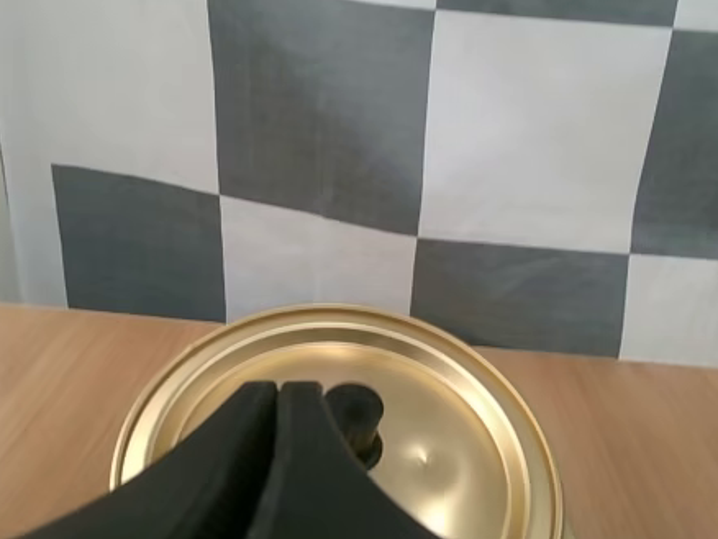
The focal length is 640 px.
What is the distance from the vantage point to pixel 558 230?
0.460 metres

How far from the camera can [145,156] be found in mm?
495

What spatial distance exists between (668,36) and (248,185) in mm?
310

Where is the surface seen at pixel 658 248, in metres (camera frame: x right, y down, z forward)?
(0.216, -0.016, 0.462)

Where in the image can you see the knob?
(359, 431)

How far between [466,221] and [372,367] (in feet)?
0.609

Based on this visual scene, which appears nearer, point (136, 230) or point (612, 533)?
point (612, 533)

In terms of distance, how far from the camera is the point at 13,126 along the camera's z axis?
0.517 m

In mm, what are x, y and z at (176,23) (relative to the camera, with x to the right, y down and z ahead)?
(-129, -173, 439)

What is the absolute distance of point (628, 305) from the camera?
0.469 m

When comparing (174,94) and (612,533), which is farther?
(174,94)

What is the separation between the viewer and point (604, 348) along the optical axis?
47.3 cm

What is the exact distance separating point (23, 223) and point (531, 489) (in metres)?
0.492

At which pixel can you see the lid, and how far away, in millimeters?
(446, 452), 264 millimeters

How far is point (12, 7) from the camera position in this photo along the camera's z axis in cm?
47.2

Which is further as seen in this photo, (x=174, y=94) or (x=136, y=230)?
(x=136, y=230)

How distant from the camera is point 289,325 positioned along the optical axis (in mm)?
308

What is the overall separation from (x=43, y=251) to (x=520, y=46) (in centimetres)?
43.6

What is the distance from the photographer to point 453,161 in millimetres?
448
